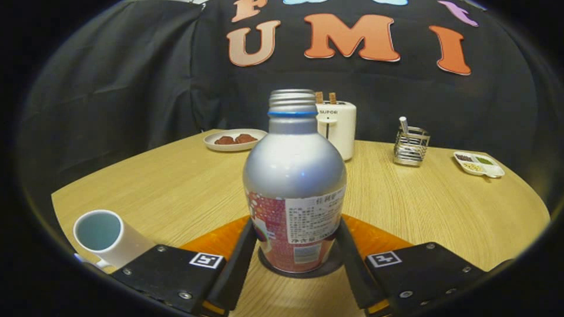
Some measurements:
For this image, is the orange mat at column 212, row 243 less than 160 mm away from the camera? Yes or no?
yes

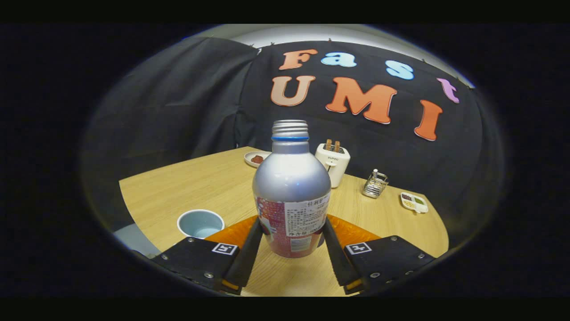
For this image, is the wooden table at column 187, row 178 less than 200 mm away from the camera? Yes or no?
no

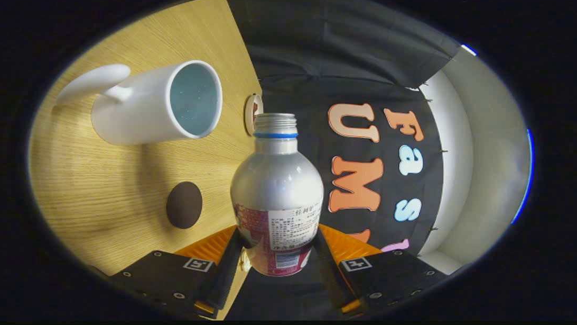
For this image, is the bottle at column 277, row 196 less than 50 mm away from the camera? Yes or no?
no

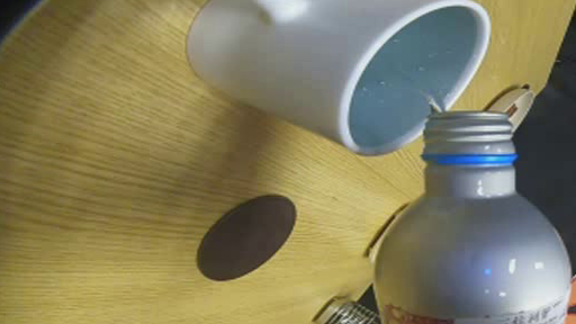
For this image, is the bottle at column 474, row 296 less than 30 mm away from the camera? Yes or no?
no

